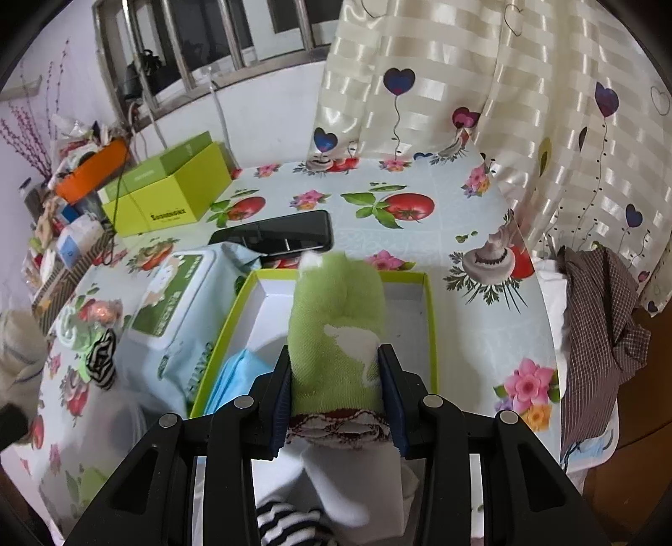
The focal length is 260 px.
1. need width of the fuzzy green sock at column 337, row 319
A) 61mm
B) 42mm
B)
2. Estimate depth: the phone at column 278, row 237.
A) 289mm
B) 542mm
A)
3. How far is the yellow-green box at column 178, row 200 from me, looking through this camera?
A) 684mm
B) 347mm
B)
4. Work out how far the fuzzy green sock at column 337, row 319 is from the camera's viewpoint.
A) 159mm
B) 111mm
B)
